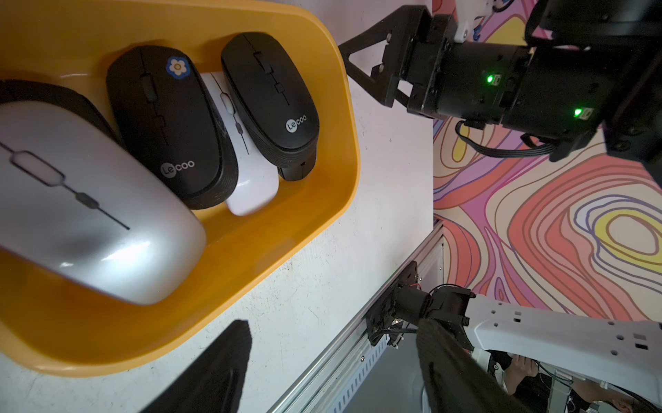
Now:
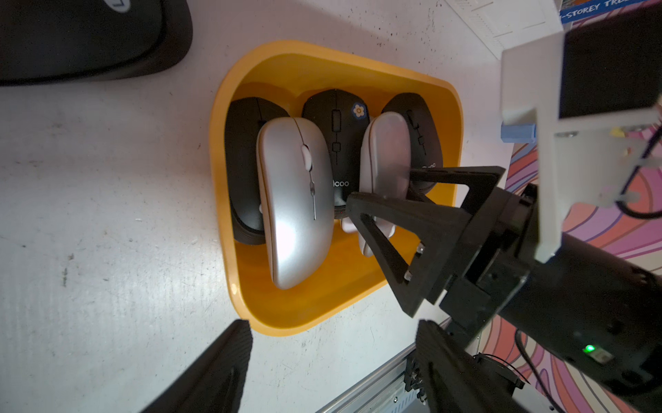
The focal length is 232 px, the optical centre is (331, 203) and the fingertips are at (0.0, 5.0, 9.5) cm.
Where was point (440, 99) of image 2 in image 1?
[295, 32]
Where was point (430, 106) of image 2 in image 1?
[282, 43]
